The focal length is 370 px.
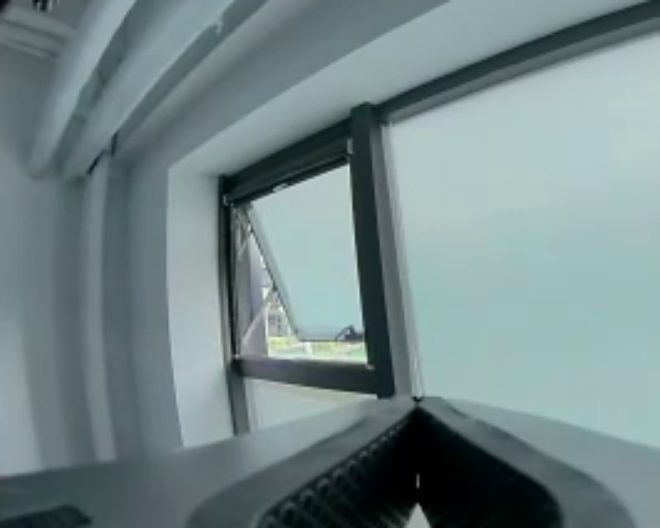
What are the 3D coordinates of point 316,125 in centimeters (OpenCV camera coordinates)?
(-6.1, -49.7, 130.6)

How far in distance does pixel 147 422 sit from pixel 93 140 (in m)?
1.41

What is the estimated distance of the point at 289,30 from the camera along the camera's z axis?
3.417ft

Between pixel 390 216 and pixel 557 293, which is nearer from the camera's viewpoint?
pixel 557 293

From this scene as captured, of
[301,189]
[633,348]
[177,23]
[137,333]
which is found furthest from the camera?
[137,333]

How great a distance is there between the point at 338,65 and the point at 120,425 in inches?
84.34

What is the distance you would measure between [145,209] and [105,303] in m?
0.60

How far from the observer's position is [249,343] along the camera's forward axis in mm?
1799

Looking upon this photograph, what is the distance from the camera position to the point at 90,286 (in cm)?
194.1

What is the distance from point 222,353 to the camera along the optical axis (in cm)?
174.1

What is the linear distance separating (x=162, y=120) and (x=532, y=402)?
6.077 feet

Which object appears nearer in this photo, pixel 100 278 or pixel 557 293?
pixel 557 293

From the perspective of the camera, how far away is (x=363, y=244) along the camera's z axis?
1172 mm

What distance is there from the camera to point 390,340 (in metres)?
1.10

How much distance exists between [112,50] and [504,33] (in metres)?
1.42

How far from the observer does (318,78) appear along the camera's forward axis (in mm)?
975

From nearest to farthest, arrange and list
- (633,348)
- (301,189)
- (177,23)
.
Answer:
1. (633,348)
2. (177,23)
3. (301,189)

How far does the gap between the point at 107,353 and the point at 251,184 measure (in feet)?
4.13

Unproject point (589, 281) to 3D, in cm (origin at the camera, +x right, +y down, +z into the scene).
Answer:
(61.2, 5.9, 76.6)

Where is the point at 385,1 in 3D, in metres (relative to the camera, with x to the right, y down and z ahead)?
(0.112, -0.637, 0.772)

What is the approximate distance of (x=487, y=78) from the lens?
883mm

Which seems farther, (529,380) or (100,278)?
(100,278)

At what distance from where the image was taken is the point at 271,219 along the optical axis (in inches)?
69.10
